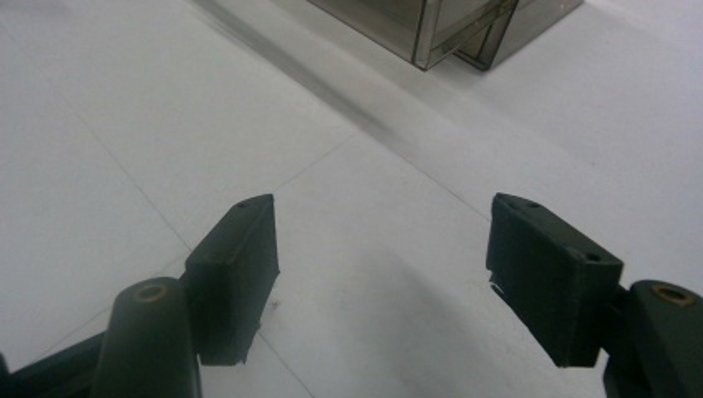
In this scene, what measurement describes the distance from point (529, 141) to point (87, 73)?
224 mm

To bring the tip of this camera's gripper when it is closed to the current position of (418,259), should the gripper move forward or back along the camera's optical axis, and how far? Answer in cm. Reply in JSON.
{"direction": "forward", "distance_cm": 2.4}

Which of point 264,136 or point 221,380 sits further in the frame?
point 264,136

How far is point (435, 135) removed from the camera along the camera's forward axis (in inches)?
6.76

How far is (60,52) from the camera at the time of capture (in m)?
0.191

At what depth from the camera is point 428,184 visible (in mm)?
155

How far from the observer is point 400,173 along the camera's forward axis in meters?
0.158

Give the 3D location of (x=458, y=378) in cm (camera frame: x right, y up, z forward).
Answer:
(3.4, -5.8, 11.4)

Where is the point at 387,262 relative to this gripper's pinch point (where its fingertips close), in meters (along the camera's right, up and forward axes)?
(0.005, -0.018, 0.022)

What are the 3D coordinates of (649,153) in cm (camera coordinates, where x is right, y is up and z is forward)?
(14.6, 2.2, 17.5)

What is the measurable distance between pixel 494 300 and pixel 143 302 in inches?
4.42

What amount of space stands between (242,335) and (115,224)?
0.096 meters

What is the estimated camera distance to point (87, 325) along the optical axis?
0.382 feet

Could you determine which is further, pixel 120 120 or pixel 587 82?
pixel 587 82

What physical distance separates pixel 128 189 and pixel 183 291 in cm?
10.4

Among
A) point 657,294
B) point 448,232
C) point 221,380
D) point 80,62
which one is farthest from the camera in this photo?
point 80,62

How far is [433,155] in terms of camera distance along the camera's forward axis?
165 millimetres

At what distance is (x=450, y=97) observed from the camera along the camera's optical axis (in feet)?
0.616

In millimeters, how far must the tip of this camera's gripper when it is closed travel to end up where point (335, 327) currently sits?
40

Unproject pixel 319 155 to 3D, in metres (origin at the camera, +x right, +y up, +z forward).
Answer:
(-0.014, 0.019, 0.161)

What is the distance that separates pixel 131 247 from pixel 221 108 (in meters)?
0.077

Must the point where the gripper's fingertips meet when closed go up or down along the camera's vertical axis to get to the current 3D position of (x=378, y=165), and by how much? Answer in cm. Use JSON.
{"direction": "up", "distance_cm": 2.1}

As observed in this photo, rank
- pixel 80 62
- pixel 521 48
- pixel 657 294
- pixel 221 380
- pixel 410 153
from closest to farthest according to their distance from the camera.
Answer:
pixel 657 294
pixel 221 380
pixel 410 153
pixel 80 62
pixel 521 48

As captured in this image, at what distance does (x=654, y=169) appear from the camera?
169 mm

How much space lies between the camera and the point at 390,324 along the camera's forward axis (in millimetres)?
122

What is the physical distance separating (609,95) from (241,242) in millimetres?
217

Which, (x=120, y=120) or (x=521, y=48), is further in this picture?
(x=521, y=48)
